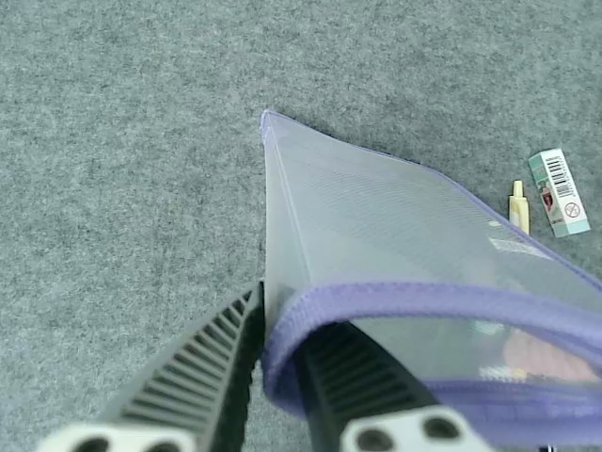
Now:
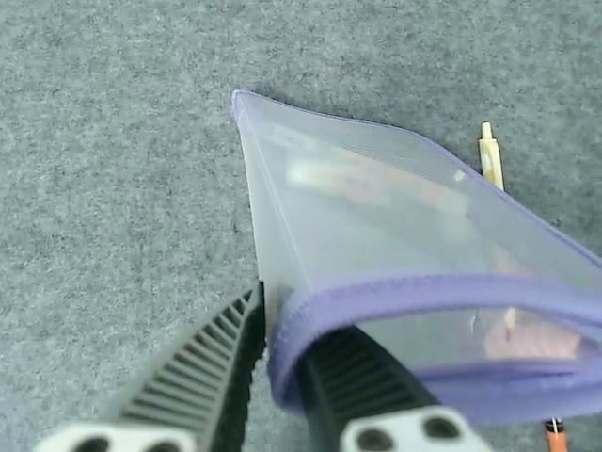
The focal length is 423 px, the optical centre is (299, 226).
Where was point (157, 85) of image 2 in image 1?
[204, 95]
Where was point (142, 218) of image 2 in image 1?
[170, 223]
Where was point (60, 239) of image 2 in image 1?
[85, 231]
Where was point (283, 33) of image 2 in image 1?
[333, 65]
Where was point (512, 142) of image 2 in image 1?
[540, 203]
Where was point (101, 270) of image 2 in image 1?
[121, 268]
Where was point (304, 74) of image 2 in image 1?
[348, 107]
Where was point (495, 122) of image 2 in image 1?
[526, 182]
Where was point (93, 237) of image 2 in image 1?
[118, 234]
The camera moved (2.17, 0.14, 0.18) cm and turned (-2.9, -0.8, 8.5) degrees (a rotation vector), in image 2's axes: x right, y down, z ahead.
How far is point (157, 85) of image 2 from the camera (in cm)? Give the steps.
Match in image 1: (204, 95)
Lens distortion: small
Corrected for the turn = (204, 95) rotated by (2.9, 0.8, -8.5) degrees = (189, 87)
Parallax in x = 189 - 157 = 32 px
Pixels from centre = 189 - 299 = -110 px
Depth = (focal length * move right - pixels from centre * move ahead) / parallax = (423 * 2.17 - (-110) * 0.18) / 32 = (917.91 - (-19.8)) / 32 = 937.71 / 32 = 29.3 cm
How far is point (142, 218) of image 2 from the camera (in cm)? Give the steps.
Match in image 1: (170, 223)
Lens distortion: small
Corrected for the turn = (170, 223) rotated by (2.9, 0.8, -8.5) degrees = (176, 220)
Parallax in x = 176 - 142 = 34 px
Pixels from centre = 176 - 299 = -123 px
Depth = (focal length * move right - pixels from centre * move ahead) / parallax = (423 * 2.17 - (-123) * 0.18) / 34 = (917.91 - (-22.14)) / 34 = 940.05 / 34 = 27.6 cm
